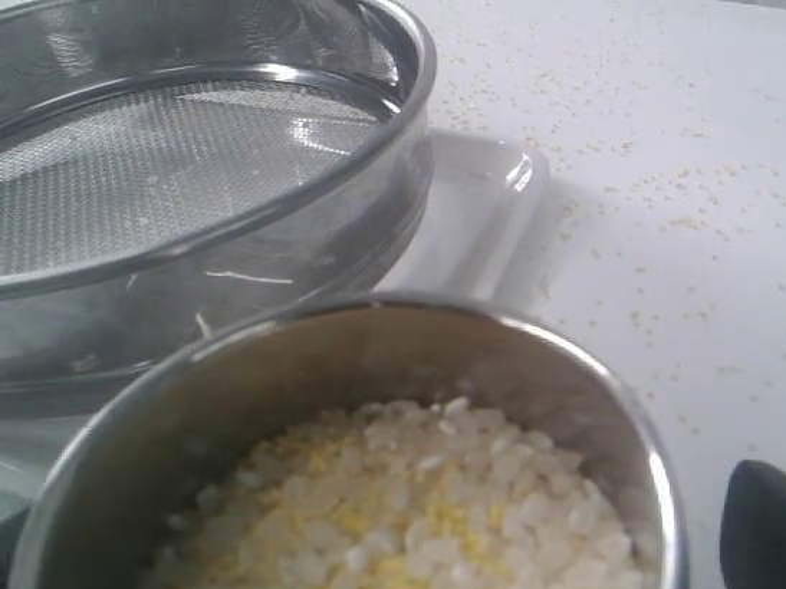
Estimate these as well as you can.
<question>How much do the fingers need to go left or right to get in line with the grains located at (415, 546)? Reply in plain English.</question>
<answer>0.5 cm to the left.</answer>
